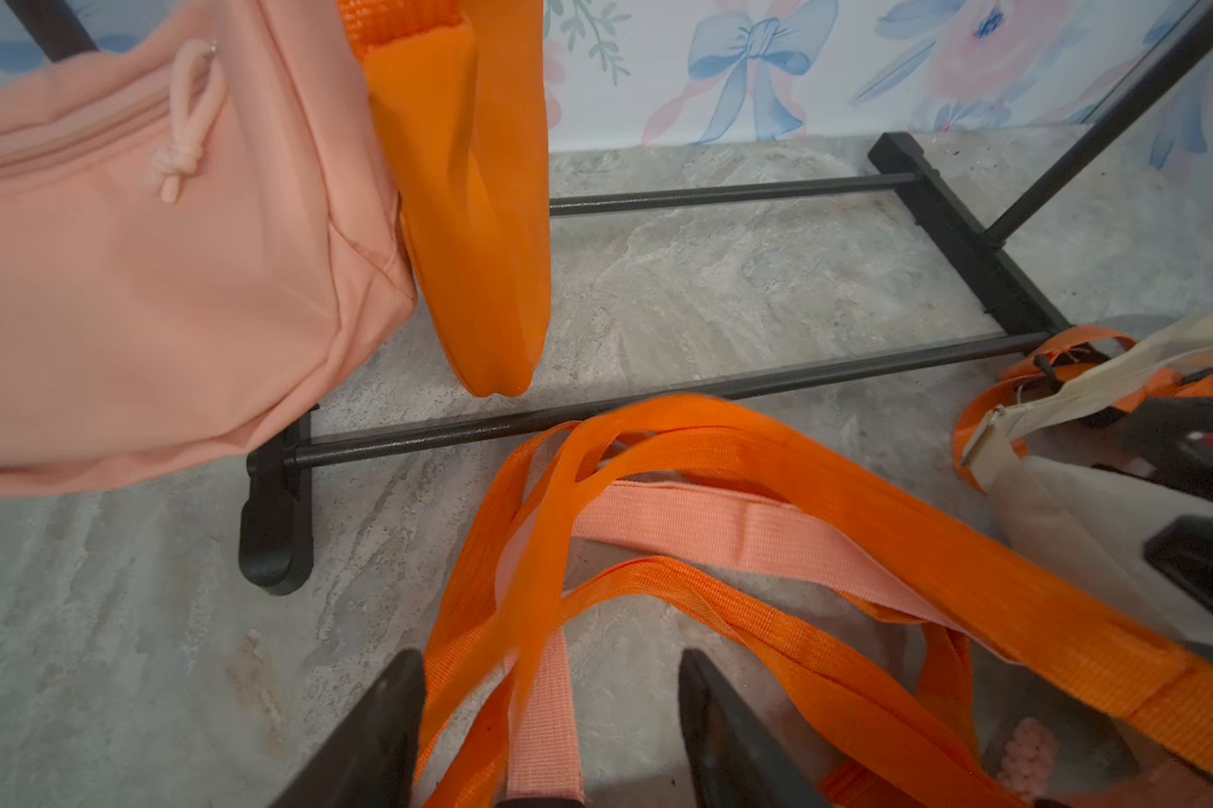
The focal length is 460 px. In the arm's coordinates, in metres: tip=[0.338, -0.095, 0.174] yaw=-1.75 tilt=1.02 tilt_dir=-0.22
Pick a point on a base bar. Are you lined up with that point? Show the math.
Base bar: at (418, 434)
Going straight down, the gripper lands at: (533, 691)
Gap right in the image ≈ -0.074 m
Gap up in the image ≈ 0.129 m
Image right, in the arm's axes = (cos(yaw), sin(yaw)) = (cos(-1.75), sin(-1.75)) = (-0.178, -0.984)
Image up, in the arm's axes = (-sin(yaw), cos(yaw)) = (0.984, -0.178)
Move = gap right × image right + gap up × image up = -0.074 × (-0.178, -0.984) + 0.129 × (0.984, -0.178) = (0.140, 0.050) m
Goal = tip + move = (0.338, -0.095) + (0.140, 0.050) = (0.478, -0.045) m
Length of the move = √(0.140² + 0.050²) = 0.149 m
Lined up (within 0.02 m)? 0.149 ≥ 0.02, so no
